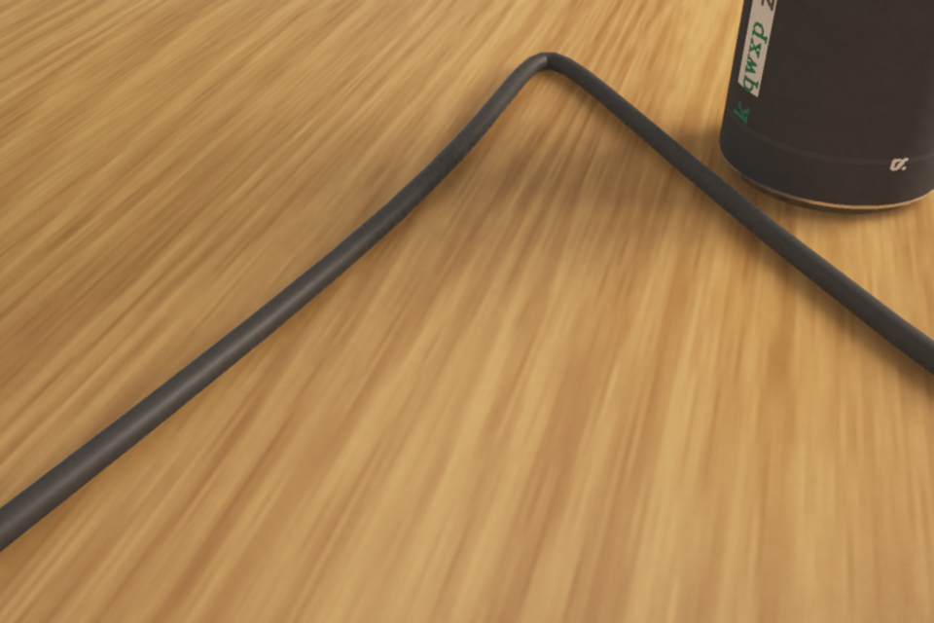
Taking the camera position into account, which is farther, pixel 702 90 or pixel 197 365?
pixel 702 90

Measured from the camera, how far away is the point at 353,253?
257 mm

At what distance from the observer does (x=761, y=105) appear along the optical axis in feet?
0.920

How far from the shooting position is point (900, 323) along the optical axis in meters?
0.233

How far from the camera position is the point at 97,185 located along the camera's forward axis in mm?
294

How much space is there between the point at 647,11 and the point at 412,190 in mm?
194

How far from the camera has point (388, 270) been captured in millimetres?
260

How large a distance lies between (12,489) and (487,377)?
3.95 inches

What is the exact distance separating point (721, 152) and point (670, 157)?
0.053 feet

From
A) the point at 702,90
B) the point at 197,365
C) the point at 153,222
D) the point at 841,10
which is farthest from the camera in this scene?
the point at 702,90

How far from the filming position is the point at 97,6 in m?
0.419

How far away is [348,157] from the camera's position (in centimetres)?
31.1

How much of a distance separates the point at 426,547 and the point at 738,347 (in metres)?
0.095

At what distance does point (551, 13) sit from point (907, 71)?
192mm

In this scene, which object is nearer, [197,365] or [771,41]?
[197,365]

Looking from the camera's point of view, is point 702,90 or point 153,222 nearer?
point 153,222

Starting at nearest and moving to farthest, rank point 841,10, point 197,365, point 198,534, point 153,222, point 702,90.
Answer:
1. point 198,534
2. point 197,365
3. point 841,10
4. point 153,222
5. point 702,90

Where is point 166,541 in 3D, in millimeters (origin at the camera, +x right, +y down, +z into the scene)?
(-56, 43, 185)

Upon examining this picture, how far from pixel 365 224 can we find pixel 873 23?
0.458ft

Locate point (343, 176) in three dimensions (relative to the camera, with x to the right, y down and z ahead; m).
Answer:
(-0.037, -0.041, 0.301)

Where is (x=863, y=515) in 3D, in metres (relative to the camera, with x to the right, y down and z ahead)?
(0.077, 0.039, 0.192)

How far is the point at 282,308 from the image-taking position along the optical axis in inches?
9.29

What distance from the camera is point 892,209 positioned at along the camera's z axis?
0.289m
